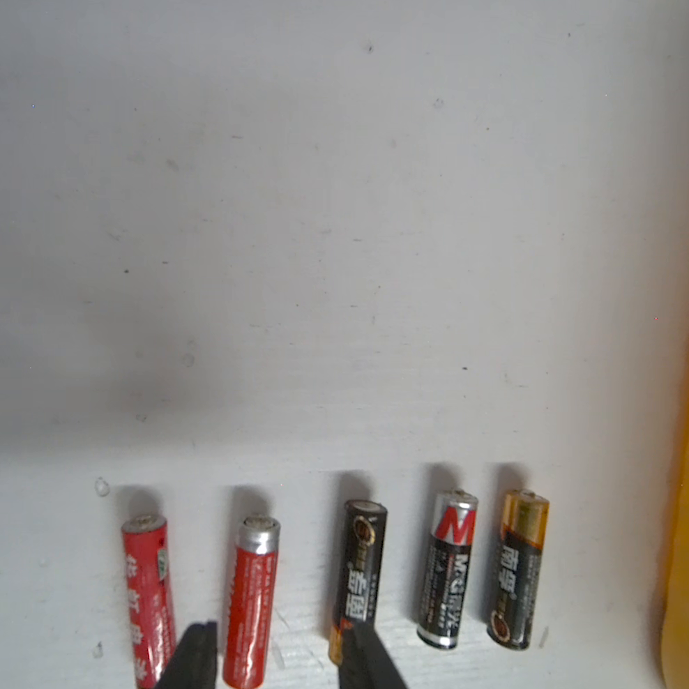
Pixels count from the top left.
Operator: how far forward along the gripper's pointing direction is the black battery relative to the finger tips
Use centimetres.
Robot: about 4cm
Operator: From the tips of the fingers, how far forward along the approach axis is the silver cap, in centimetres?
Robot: about 4cm
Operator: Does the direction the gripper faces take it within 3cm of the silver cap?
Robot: yes
